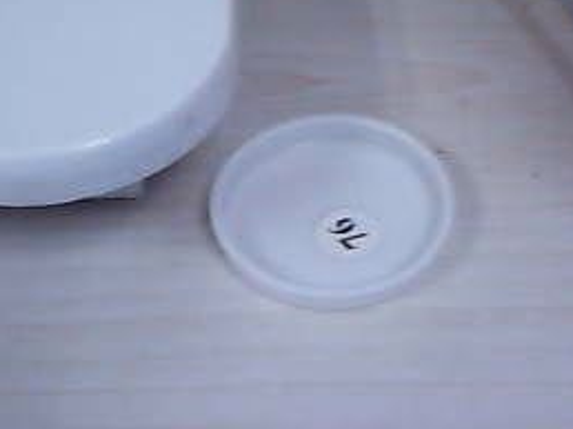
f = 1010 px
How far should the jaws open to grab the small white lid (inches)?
approximately 2.6 in

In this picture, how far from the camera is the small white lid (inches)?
approximately 11.5 in

